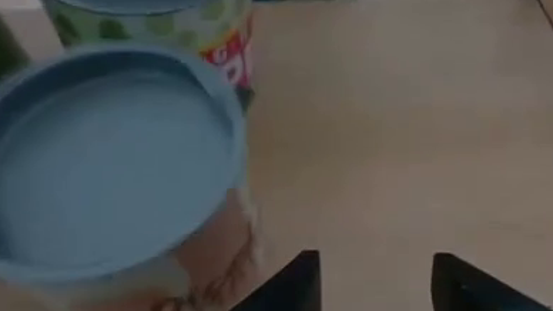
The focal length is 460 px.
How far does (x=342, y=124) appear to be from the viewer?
0.609ft

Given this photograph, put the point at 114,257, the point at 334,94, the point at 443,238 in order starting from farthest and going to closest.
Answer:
the point at 334,94 → the point at 443,238 → the point at 114,257

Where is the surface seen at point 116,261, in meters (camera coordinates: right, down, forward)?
(-0.030, 0.020, 0.091)

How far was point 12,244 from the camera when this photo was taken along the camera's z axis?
10.3cm

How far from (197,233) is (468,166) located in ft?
0.37

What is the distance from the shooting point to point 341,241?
15.4cm

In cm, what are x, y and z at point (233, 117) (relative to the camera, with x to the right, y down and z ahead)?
(-1.0, -0.9, 11.1)

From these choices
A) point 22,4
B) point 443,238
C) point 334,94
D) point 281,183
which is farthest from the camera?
point 22,4

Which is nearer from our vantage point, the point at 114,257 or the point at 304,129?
the point at 114,257

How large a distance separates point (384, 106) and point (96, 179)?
118 millimetres

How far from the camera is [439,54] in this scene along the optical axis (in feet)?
0.67

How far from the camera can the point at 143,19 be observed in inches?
5.58

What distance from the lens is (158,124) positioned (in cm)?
12.0

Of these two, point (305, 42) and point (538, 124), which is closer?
point (538, 124)

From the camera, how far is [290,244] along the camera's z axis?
0.509ft

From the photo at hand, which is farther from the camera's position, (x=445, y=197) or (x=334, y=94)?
(x=334, y=94)

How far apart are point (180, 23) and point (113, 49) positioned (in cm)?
2.5

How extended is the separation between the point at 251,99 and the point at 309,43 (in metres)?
0.04

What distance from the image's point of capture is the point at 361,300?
0.459 ft

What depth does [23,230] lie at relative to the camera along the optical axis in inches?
4.16

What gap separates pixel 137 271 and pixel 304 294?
1.35 inches

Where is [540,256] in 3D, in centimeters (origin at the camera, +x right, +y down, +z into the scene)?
(8.9, 3.3, 14.2)
